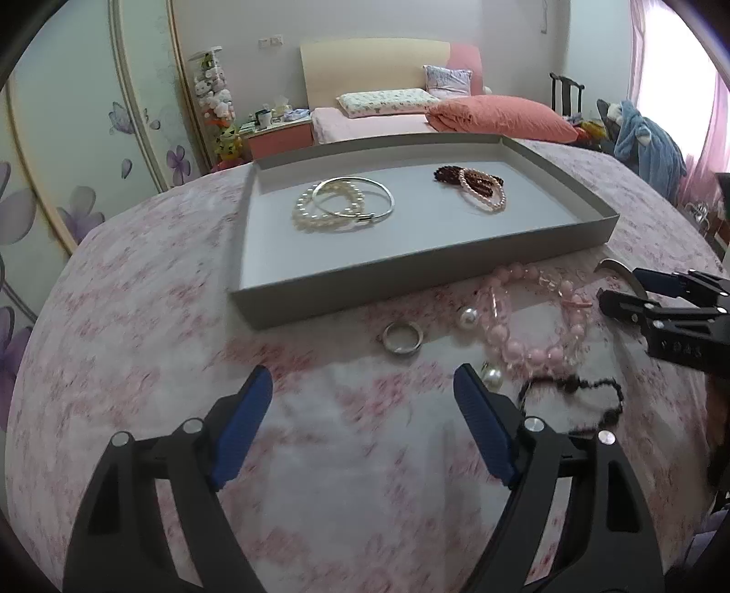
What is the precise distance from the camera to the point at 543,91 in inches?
73.65

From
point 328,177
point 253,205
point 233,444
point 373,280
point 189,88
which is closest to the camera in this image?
point 233,444

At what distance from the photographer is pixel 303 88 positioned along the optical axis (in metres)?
1.638

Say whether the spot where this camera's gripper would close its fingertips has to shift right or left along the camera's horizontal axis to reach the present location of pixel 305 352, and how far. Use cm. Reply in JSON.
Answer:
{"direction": "left", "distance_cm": 3.2}

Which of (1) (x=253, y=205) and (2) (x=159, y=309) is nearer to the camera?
(2) (x=159, y=309)

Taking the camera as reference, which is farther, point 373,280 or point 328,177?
point 328,177

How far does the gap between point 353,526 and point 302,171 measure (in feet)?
1.018

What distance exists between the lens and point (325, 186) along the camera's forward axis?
10.07 inches

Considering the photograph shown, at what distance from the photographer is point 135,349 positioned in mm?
153

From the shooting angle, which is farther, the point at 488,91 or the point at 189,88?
the point at 488,91

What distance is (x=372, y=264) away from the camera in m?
0.142

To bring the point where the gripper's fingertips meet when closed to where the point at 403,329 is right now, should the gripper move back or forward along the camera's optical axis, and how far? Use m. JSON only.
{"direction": "forward", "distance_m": 0.025}

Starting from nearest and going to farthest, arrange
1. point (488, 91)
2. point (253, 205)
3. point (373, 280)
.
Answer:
point (373, 280), point (253, 205), point (488, 91)

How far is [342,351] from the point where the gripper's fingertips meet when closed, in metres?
0.022

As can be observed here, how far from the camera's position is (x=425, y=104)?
1.502 metres

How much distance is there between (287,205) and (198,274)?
0.106m

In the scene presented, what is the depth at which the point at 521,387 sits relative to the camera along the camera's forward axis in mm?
125

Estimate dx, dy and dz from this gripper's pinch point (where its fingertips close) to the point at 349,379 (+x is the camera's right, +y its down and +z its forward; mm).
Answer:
(-7, 7, 7)

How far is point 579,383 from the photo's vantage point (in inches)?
4.55

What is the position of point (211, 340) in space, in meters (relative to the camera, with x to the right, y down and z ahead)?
(-0.096, 0.027, 0.156)

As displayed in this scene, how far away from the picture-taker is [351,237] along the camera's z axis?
0.210m

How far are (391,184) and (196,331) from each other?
0.221 metres

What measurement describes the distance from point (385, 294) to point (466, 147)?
0.266 m

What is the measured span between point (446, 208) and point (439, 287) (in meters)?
0.097

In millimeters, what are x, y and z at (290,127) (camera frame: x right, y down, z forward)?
(-488, -1124, 1569)

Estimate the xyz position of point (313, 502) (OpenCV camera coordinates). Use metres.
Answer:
(-0.022, 0.090, 0.097)

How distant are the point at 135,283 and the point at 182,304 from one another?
0.087 meters
